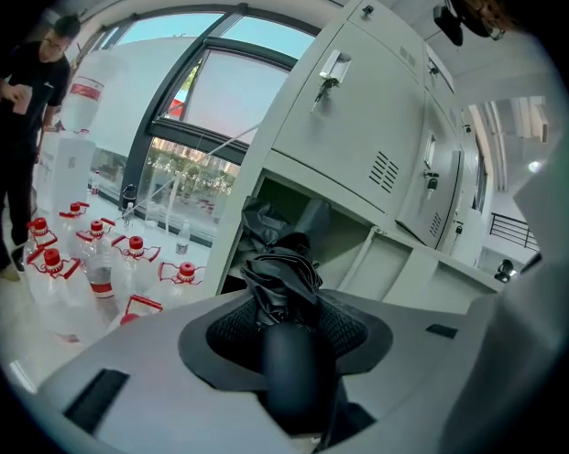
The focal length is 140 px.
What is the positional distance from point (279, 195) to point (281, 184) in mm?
23

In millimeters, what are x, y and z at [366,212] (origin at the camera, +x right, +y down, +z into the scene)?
(158, -27, 244)

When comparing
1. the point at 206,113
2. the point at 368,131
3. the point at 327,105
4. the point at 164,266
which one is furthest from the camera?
the point at 206,113

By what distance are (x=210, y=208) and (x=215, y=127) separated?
2.150 ft

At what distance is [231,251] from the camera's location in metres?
0.23

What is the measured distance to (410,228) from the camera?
0.906ft

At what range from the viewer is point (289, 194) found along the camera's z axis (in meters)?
0.25

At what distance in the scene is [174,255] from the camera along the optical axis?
2.053ft

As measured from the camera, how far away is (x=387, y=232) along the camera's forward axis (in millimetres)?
228

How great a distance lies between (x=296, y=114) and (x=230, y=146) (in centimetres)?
81.3

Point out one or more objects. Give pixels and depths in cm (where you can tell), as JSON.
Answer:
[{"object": "person", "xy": [27, 90]}, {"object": "folded black umbrella", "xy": [282, 276], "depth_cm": 8.7}]

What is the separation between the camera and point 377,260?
241 mm

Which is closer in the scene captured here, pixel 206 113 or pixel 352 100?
pixel 352 100

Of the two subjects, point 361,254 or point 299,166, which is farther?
point 361,254

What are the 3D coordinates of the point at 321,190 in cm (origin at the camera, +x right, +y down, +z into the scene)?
(6.1, -6.0, 21.9)

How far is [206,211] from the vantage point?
988mm

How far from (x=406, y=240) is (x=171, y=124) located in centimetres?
134.2

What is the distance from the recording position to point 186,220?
3.243 feet
